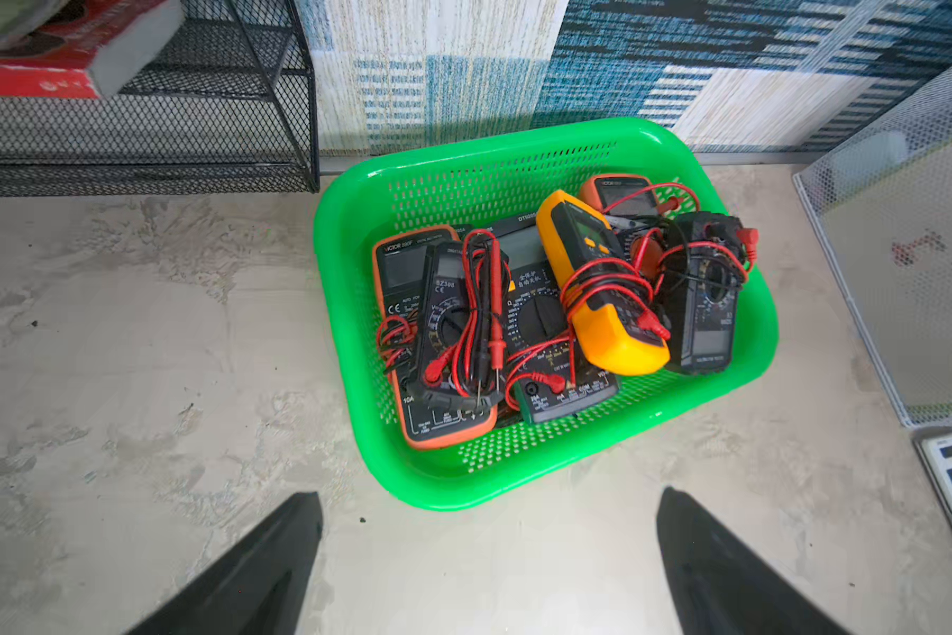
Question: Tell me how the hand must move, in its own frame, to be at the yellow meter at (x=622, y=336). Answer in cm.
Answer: The fingertips will meet the yellow meter at (x=622, y=336) after a gripper-frame move of 7.7 cm to the right, 2.2 cm down and 12.2 cm forward.

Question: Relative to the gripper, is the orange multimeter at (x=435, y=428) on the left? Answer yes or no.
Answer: yes

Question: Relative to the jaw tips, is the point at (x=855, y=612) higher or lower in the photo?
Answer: In the photo, the point at (x=855, y=612) appears lower than the jaw tips.

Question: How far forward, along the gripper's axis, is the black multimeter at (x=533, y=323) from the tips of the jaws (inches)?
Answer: 7.2 in.

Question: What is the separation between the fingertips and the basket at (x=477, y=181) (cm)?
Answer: roughly 28.9 cm

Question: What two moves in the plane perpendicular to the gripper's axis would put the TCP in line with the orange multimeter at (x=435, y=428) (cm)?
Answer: In gripper coordinates, pointing the fingers straight at the orange multimeter at (x=435, y=428) calls for a shift of 4.3 cm to the left and 10.2 cm down.

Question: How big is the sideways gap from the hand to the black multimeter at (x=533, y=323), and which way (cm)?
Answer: It's 3.1 cm to the right.

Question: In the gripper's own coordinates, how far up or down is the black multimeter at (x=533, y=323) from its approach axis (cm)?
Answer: The gripper's vertical error to the black multimeter at (x=533, y=323), expressed in its own frame, is 4.8 cm down.

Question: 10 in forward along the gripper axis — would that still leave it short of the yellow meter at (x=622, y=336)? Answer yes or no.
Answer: no

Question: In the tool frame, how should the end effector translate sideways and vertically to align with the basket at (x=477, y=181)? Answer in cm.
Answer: The alignment correction needed for the basket at (x=477, y=181) in the gripper's frame is 1.6 cm to the left and 3.8 cm up.

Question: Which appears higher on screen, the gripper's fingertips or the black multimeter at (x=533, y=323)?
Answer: The black multimeter at (x=533, y=323) is higher in the picture.

